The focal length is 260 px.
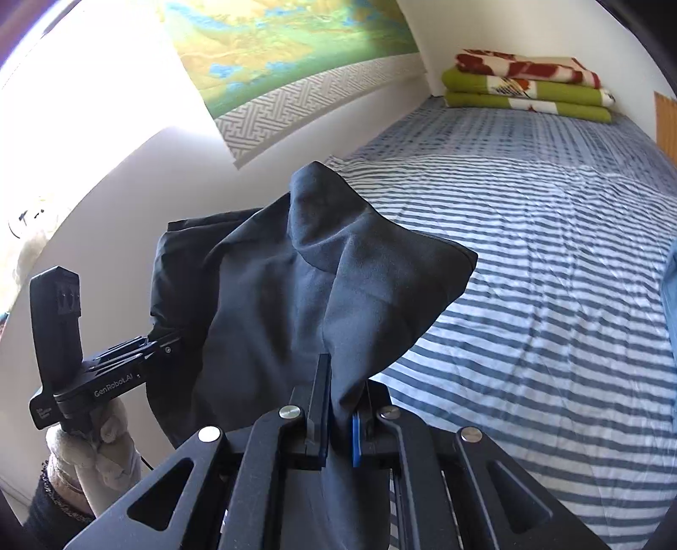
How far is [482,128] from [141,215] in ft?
3.656

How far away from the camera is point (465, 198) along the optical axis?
456 millimetres

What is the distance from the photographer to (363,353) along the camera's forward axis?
0.283 ft

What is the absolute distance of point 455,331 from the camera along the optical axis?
0.296 m

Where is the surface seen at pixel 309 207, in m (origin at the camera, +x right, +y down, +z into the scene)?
(-0.015, -0.042, 0.126)

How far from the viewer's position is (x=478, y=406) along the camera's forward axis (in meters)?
0.226

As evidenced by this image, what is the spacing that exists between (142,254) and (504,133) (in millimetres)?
1145

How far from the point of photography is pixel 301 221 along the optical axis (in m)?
0.123

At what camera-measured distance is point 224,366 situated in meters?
0.150

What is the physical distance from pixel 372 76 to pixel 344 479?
1.285m

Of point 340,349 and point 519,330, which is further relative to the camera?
point 519,330

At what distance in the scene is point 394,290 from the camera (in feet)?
0.299

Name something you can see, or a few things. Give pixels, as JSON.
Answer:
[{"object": "pants", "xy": [296, 287]}]

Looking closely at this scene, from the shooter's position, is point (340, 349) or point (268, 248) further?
point (268, 248)

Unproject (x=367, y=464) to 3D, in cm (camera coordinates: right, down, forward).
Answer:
(0.8, 4.8, 6.0)

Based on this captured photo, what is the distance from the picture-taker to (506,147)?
22.07 inches

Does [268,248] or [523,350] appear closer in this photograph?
[268,248]

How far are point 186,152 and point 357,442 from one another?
2.395ft
